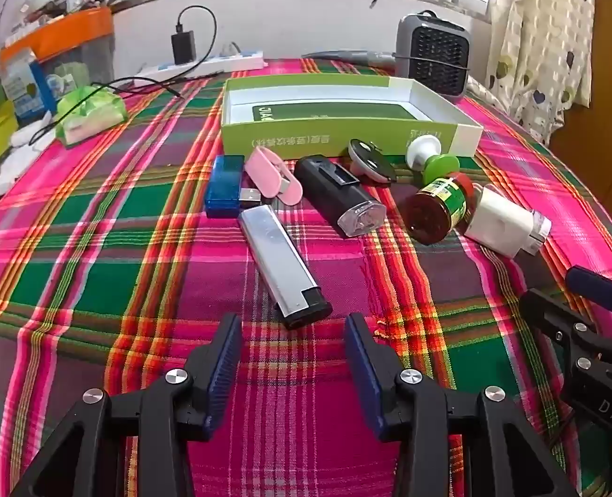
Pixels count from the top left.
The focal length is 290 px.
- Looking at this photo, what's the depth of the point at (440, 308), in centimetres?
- ~13.5 cm
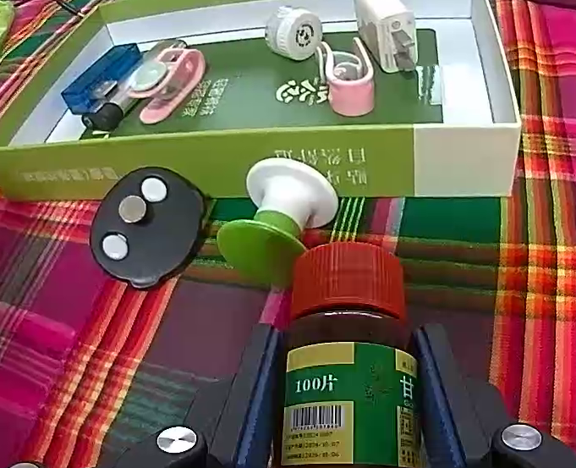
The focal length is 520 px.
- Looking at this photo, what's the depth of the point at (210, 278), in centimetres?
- ~18.8 cm
